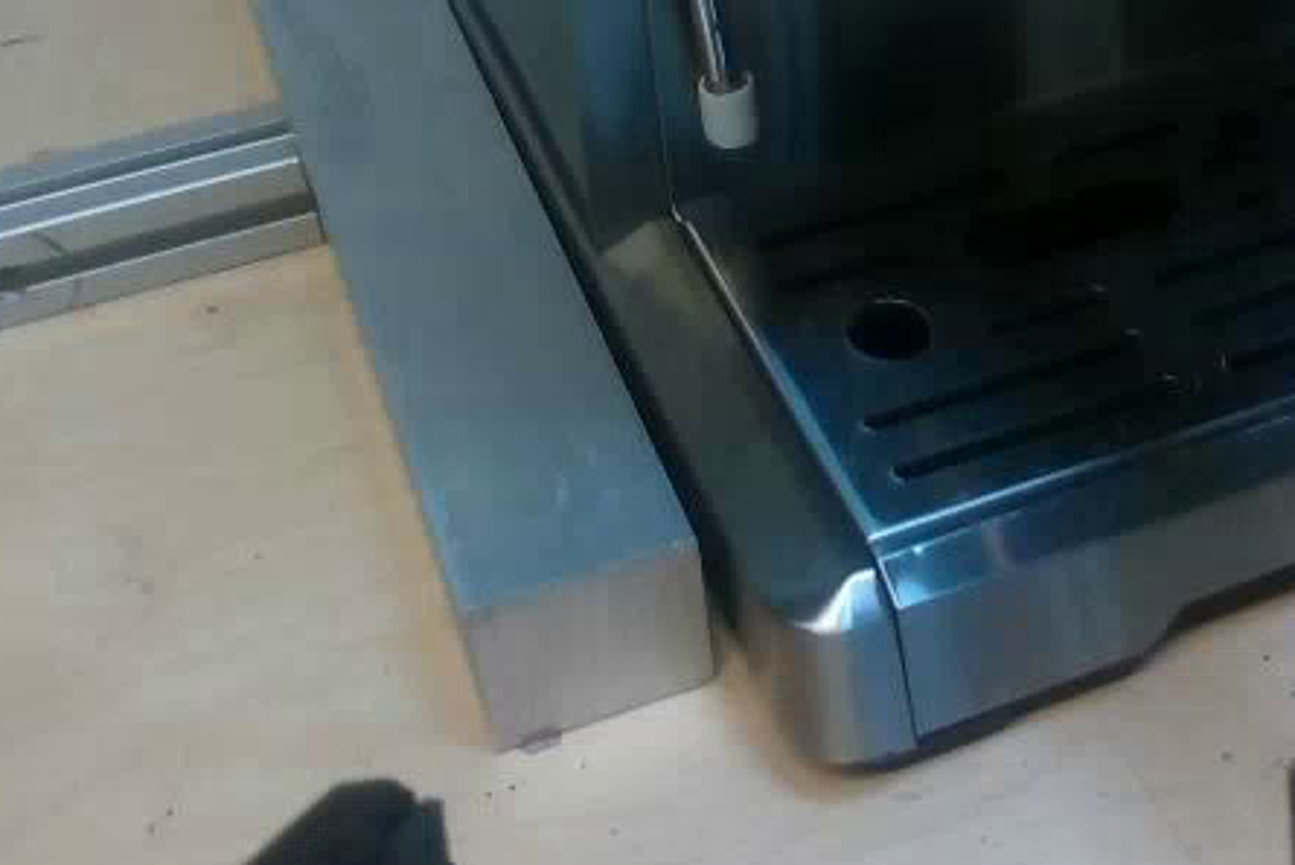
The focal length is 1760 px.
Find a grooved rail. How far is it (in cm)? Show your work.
Position in the image: (68, 225)
Opposite edges: (55, 156), (94, 302)
Size in the image = √((94 - 55)² + (302 - 156)²) = 151 px
True size ≈ 4.2 cm
Depth = focal length × true size / size in the image = 1760 × 4.2 / 151 = 49.0 cm
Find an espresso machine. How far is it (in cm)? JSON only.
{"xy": [1028, 531], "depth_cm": 35.9}
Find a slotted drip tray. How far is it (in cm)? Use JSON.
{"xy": [1232, 298], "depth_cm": 39.9}
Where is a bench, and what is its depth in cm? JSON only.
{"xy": [126, 618], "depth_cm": 42.0}
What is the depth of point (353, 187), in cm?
44.3
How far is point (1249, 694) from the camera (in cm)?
39.7
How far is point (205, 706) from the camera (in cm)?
40.2
